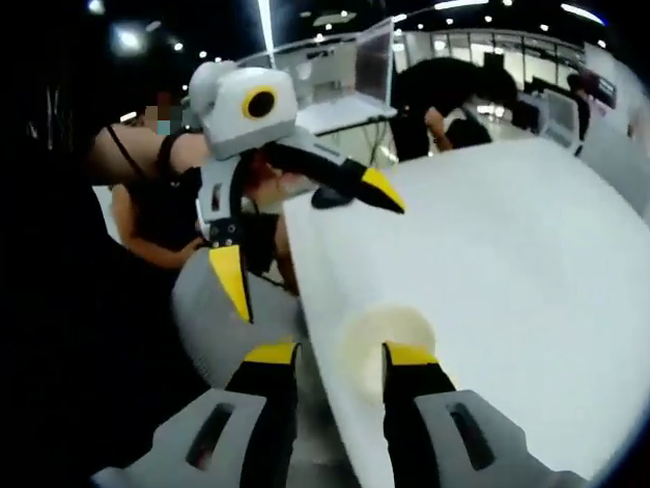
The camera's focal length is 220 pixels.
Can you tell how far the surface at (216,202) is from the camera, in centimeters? ~14.6 centimeters
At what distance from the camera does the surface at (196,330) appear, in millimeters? ~175 millimeters
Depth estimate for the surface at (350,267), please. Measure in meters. ~0.342 meters
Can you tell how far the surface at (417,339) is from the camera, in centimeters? ~14.1 centimeters
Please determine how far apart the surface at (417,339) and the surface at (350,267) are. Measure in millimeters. ~206 millimeters
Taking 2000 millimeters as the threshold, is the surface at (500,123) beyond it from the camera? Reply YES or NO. YES
